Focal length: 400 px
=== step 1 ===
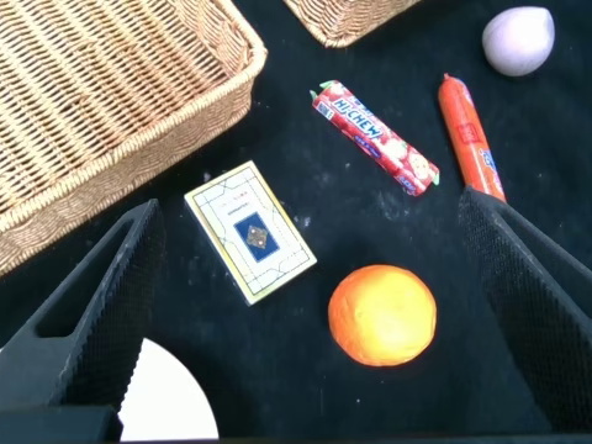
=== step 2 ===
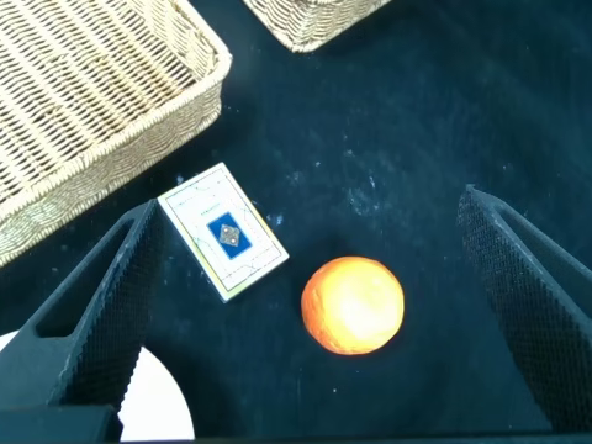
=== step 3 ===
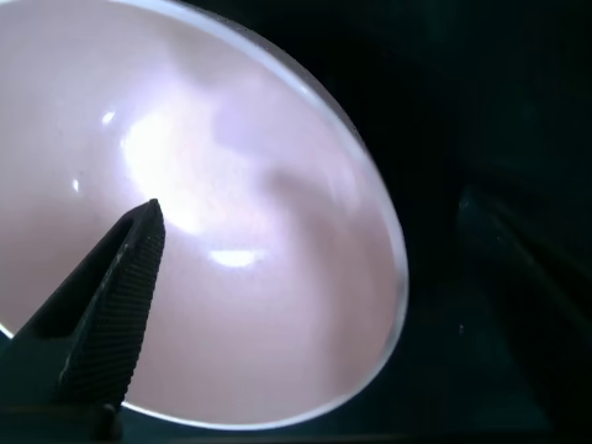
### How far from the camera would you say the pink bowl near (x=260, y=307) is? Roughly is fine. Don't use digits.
one hundred seventy-three millimetres

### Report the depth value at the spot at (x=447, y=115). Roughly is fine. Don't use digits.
one hundred forty millimetres

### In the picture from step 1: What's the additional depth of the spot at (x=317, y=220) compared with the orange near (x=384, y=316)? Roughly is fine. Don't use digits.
seventy-seven millimetres

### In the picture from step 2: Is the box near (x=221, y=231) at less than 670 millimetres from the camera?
yes

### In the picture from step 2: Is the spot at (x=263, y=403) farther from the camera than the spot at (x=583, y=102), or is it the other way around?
the spot at (x=583, y=102)

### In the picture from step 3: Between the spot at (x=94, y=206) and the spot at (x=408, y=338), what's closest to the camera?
the spot at (x=94, y=206)

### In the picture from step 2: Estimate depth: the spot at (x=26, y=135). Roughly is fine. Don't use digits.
two hundred ninety-seven millimetres

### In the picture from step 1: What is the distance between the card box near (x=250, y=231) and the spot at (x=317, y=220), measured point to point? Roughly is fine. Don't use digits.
sixty-two millimetres

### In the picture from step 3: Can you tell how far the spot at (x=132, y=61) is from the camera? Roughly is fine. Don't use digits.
one hundred thirty-three millimetres

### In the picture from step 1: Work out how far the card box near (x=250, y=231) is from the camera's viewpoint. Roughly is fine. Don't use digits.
two hundred ninety-eight millimetres

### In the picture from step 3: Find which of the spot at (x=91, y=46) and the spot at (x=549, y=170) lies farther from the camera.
the spot at (x=549, y=170)

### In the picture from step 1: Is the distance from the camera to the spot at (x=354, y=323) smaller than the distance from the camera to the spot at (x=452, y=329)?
yes

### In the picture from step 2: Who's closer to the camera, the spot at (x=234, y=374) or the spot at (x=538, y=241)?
the spot at (x=538, y=241)

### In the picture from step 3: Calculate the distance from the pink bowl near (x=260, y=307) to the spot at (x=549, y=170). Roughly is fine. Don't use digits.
one hundred twenty-two millimetres

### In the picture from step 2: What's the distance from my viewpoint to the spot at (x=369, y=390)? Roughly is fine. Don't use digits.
three hundred fifteen millimetres

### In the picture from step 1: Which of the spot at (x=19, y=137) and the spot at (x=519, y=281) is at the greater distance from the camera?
the spot at (x=19, y=137)

